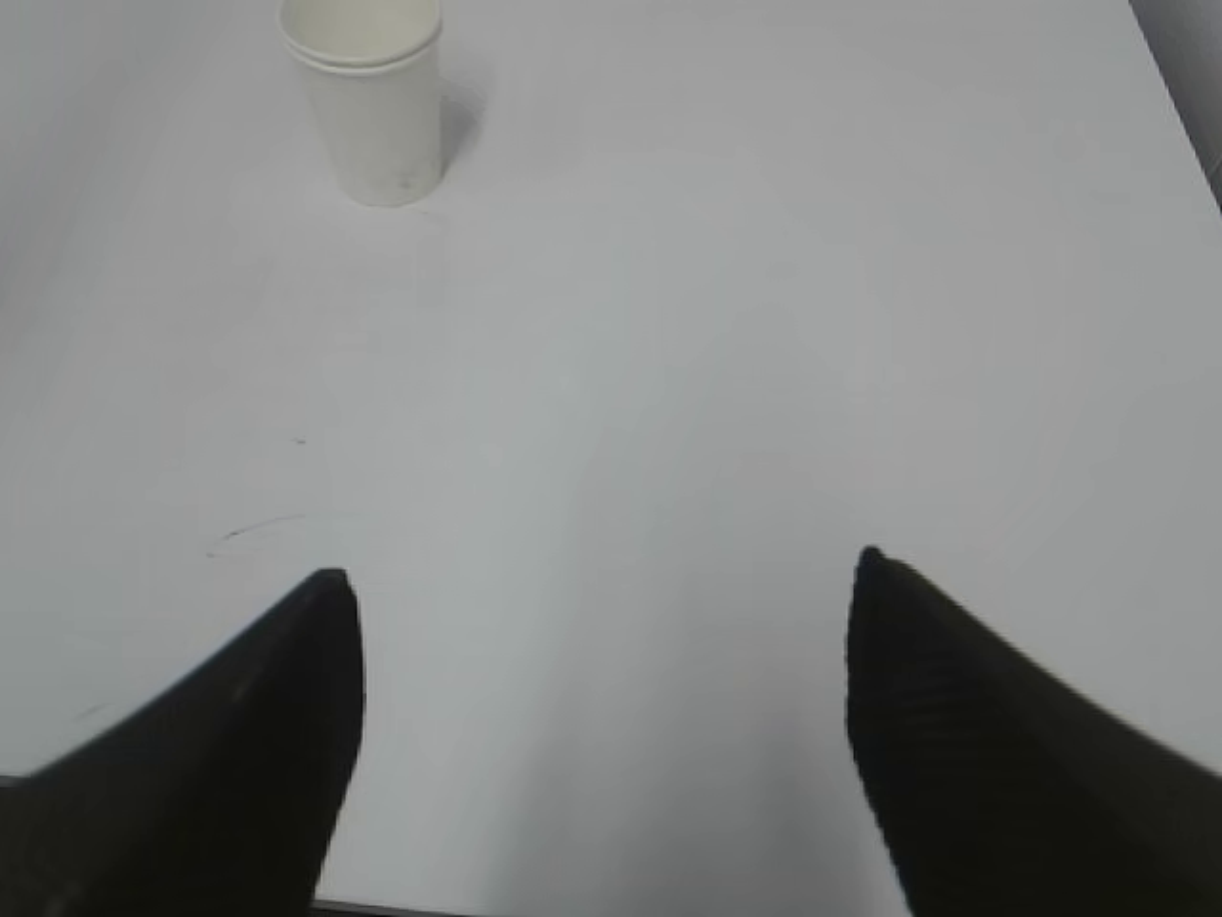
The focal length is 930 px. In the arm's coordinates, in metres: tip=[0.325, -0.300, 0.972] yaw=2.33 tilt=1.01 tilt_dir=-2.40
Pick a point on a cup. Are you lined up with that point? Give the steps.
Cup: pixel (384, 138)
Spot straight below the gripper: (577, 872)
Offset right in the picture ≈ -0.089 m
Offset up in the picture ≈ 0.307 m
Picture right, in the arm's axes = (cos(yaw), sin(yaw)) = (cos(2.33), sin(2.33)) = (-0.688, 0.725)
Picture up, in the arm's axes = (-sin(yaw), cos(yaw)) = (-0.725, -0.688)
Move = offset right * picture right + offset up * picture up = -0.089 * (-0.688, 0.725) + 0.307 * (-0.725, -0.688) = (-0.161, -0.276) m
Goal = tip + move = (0.325, -0.300) + (-0.161, -0.276) = (0.164, -0.576) m
Distance to move = sqrt((-0.161)^2 + (-0.276)^2) = 0.320 m
Lined up (within 0.02 m)? 0.320 >= 0.02, so no
